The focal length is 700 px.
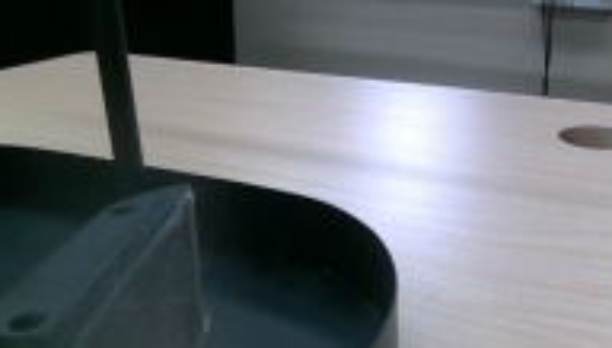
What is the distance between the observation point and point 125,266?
80 mm

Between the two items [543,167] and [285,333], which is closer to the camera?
[285,333]

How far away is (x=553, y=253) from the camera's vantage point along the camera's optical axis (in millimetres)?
282

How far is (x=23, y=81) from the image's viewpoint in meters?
0.65

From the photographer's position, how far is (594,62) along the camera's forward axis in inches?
53.58

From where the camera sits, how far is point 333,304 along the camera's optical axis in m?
0.25

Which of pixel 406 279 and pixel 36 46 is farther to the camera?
pixel 36 46

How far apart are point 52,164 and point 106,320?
0.28 meters

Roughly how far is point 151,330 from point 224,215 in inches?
8.26

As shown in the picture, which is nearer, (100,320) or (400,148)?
(100,320)

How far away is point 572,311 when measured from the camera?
0.797 feet

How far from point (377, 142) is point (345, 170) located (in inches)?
2.11

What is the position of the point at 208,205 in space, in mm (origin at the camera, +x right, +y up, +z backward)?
(-39, -13, -296)

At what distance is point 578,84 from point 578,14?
145mm

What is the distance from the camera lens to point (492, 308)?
24.9 centimetres

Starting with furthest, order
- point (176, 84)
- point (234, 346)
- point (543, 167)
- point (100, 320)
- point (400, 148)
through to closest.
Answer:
point (176, 84) > point (400, 148) > point (543, 167) > point (234, 346) > point (100, 320)

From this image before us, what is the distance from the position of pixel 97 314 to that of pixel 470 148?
365mm

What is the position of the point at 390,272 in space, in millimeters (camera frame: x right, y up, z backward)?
(26, -30, -209)

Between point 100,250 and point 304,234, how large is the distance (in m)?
0.19

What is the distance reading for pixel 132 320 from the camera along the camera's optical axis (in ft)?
0.26

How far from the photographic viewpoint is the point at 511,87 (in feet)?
4.85

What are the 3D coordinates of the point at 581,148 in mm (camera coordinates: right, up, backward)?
(167, 16, -402)

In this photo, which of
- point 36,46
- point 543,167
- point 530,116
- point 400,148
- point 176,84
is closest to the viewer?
point 543,167
